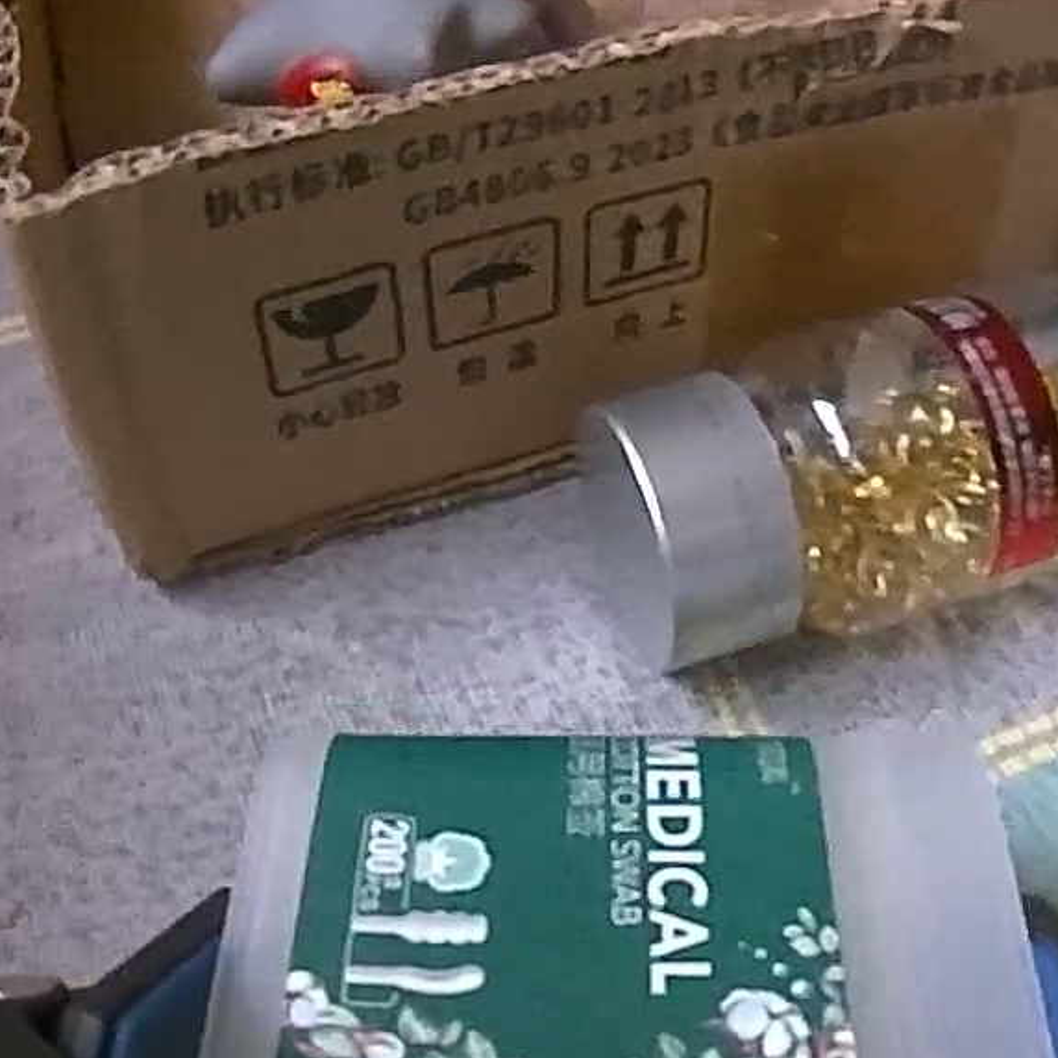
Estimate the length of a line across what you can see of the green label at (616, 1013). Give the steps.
Real span ≈ 5.2 cm
Edge pixels: (287, 1013), (846, 1013)
Span in pixels = 846 − 287 = 559 px
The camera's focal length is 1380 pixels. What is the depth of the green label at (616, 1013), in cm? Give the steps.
Depth = focal length × real span / span in pixels = 1380 × 5.2 / 559 = 12.8 cm
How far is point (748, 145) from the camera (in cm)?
19.2
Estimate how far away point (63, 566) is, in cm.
21.4
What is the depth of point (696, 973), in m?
0.126
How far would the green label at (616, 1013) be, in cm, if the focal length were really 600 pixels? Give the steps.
Depth = focal length × real span / span in pixels = 600 × 5.2 / 559 = 5.6 cm
